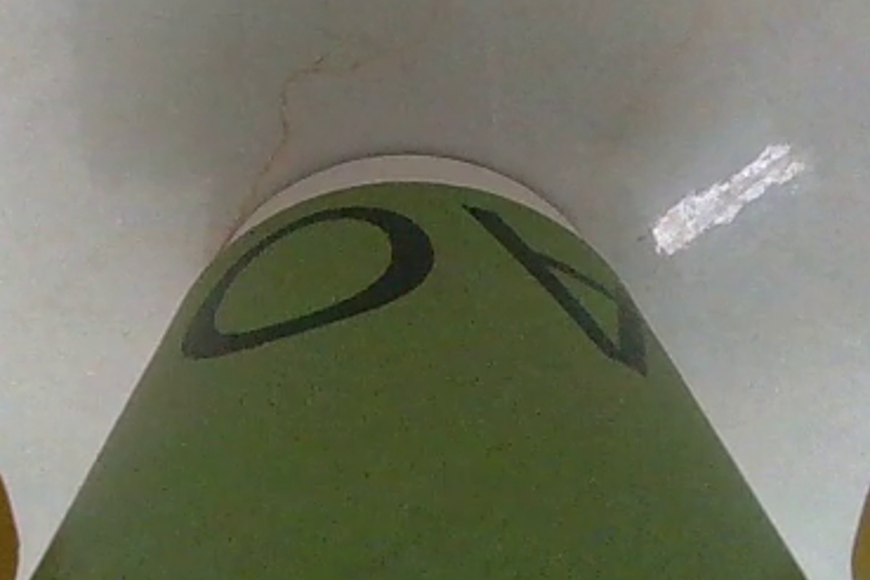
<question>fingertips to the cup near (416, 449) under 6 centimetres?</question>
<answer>yes</answer>
